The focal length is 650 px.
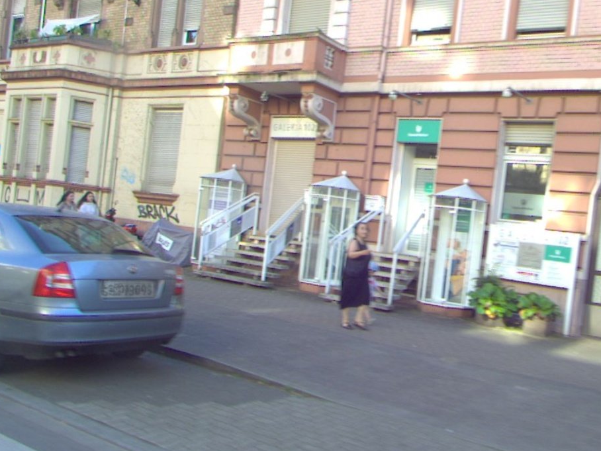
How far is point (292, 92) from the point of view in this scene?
15.4 m

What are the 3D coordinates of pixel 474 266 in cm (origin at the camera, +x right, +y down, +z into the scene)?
(338, 76, 1233)

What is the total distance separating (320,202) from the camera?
14.7m

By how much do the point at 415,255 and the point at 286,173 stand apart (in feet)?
12.2

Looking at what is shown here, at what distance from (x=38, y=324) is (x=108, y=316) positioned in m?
0.54

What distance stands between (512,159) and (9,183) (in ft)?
50.4

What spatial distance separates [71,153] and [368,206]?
9.90m

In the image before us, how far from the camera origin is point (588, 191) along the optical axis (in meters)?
11.2

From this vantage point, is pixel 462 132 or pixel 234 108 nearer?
pixel 462 132

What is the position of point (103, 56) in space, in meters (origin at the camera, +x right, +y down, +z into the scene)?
(-5.44, -4.57, 19.75)

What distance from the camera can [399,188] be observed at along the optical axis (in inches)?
553

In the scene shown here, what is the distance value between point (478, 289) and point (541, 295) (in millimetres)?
1227

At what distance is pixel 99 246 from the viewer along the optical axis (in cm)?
645

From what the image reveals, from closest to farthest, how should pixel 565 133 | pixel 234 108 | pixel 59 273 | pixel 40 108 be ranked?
1. pixel 59 273
2. pixel 565 133
3. pixel 234 108
4. pixel 40 108

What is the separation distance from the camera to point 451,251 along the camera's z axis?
1252 centimetres

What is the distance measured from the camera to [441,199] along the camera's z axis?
41.6ft

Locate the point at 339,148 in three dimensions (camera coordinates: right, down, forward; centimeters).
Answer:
(90, -164, 1466)

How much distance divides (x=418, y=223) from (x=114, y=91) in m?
10.9

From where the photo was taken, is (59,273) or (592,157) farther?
(592,157)

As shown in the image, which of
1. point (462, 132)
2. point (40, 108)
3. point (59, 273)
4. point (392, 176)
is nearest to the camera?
point (59, 273)

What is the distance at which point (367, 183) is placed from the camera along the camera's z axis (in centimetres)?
1416

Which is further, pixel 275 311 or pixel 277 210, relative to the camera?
pixel 277 210

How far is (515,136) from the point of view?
12424 mm
